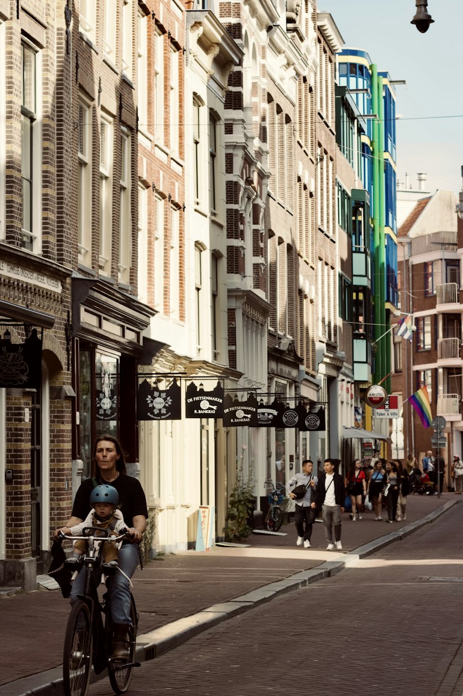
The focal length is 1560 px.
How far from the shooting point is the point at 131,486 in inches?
448

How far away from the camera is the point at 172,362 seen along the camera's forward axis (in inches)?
1252

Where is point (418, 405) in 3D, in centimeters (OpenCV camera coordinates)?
(932, 285, 7746)

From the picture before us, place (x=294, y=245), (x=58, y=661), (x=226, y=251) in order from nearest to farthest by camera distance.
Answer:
(x=58, y=661)
(x=226, y=251)
(x=294, y=245)

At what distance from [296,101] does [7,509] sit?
110ft

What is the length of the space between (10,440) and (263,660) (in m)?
7.48

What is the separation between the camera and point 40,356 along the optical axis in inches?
736

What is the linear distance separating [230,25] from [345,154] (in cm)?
2858

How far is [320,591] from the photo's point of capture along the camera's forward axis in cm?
2177

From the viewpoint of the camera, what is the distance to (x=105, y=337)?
24.8 metres

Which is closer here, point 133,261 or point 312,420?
point 133,261

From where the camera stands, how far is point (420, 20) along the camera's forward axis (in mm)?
25959

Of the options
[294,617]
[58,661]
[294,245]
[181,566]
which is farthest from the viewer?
[294,245]

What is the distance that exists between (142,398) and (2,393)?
7.70m

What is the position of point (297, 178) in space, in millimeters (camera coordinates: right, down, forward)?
(2172, -5589, 51423)

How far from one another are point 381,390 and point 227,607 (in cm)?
4363

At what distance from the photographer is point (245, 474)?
41011 millimetres

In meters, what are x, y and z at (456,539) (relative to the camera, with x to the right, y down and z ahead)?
(5.20, 4.42, 36.13)

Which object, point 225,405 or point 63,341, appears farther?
point 225,405

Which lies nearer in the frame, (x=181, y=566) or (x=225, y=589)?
(x=225, y=589)

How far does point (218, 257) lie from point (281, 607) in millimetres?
19305

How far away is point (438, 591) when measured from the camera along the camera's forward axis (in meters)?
21.2

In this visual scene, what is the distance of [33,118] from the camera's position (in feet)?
70.5
